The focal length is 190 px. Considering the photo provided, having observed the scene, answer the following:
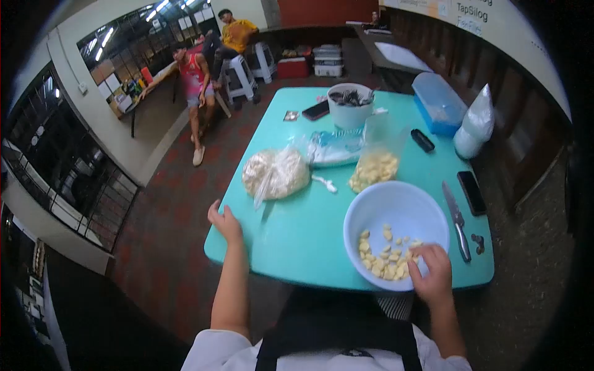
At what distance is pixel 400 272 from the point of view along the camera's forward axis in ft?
1.141

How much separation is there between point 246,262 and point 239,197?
0.723 ft

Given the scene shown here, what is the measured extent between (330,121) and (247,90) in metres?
2.135

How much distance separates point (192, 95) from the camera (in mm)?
1760

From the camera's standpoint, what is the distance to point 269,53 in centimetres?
229.3

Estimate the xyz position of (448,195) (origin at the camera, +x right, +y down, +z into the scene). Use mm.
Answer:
(493, 15, 441)

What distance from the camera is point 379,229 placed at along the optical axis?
440 millimetres

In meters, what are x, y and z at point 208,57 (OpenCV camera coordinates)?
(-0.994, -1.613, 1.715)

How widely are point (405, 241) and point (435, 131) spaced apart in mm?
472

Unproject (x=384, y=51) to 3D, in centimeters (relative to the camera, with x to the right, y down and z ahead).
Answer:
(54.5, -81.4, 78.4)

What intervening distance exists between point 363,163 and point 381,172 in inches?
2.06

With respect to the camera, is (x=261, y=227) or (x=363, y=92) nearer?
(x=261, y=227)

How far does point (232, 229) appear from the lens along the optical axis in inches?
17.32

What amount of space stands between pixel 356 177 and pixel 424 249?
273 mm

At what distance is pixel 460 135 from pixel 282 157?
646 mm

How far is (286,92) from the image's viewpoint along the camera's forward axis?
2.918 ft

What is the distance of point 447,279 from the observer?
218 millimetres

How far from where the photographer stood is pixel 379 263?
0.378 m

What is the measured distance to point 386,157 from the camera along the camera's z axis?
45.7cm
